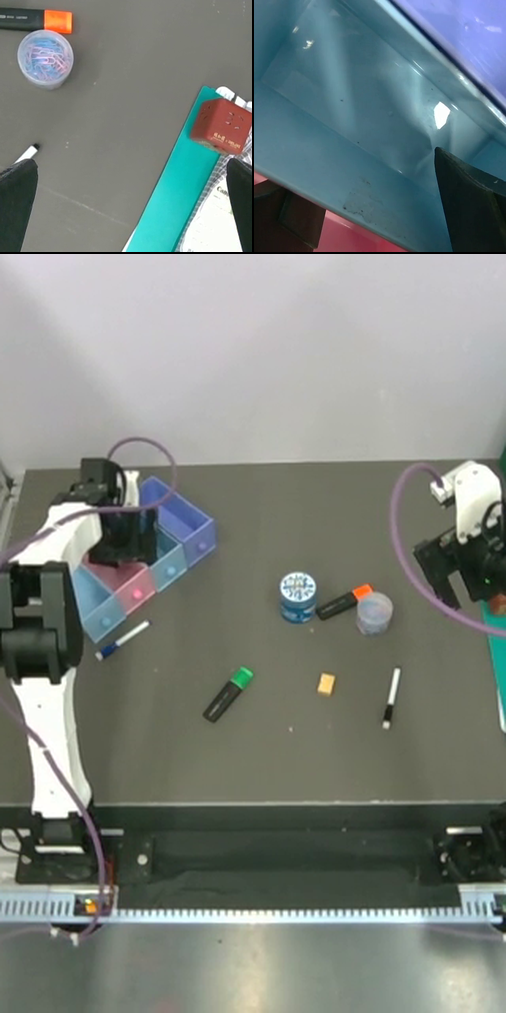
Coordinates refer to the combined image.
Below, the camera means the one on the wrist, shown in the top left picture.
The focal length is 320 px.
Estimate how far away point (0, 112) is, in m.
0.379
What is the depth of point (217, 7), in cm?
46.7
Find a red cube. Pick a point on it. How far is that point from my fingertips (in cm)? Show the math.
Where the fingertips would meet: pixel (130, 164), depth: about 14.9 cm
Red cube: pixel (221, 124), depth: about 39.2 cm
Forward = object depth - fingertip depth = 39.2 - 14.9 = 24.3 cm
Right of the fingertips: about 10.5 cm
Down from the fingertips: about -1.6 cm
Straight-line distance = sqrt(forward^2 + right^2 + down^2) = sqrt(24.3^2 + 10.5^2 + (-1.6)^2) = 26.5 cm
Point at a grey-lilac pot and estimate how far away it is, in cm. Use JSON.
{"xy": [45, 58], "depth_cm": 34.8}
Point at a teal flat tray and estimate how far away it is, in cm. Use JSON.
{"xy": [179, 224], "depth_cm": 43.1}
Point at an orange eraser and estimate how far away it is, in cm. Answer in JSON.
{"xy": [58, 22], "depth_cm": 38.7}
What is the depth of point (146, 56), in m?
0.433
